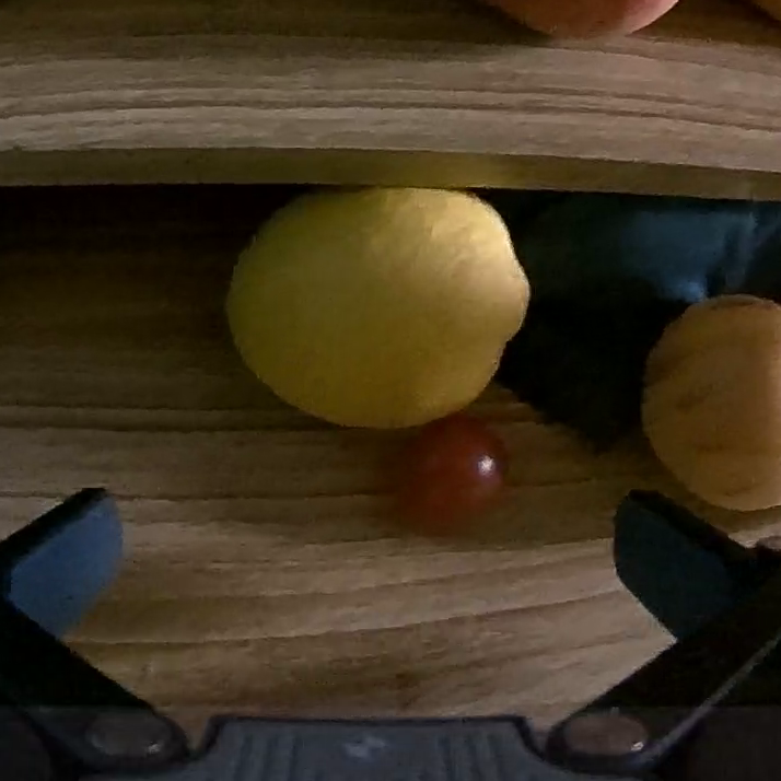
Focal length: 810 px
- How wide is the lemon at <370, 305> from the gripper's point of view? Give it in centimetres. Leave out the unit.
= 6.2
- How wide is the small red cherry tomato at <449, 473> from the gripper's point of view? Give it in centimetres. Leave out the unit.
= 2.8
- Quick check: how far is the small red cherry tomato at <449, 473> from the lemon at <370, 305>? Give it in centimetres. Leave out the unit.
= 4.2
